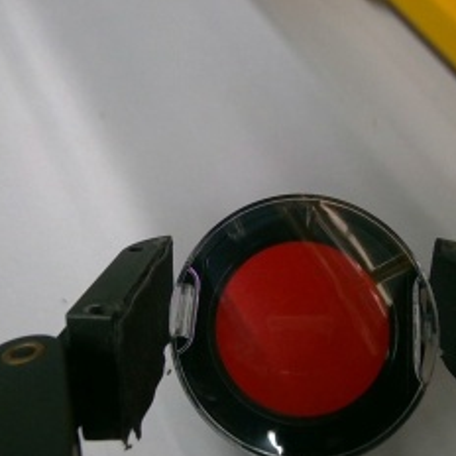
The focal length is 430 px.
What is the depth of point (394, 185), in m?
0.151
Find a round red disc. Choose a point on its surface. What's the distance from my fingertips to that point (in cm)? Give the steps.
Where the fingertips would meet: pixel (292, 258), depth ≈ 11.2 cm
Round red disc: pixel (301, 327), depth ≈ 8.4 cm
Ahead = object depth - fingertip depth = 8.4 - 11.2 = -2.8 cm
Right of the fingertips ≈ 0.0 cm
Down from the fingertips ≈ 1.2 cm
Straight-line distance = √(ahead² + right² + down²) = √((-2.8)² + 0.0² + 1.2²) = 3.0 cm
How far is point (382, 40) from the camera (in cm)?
17.4
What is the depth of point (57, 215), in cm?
15.5
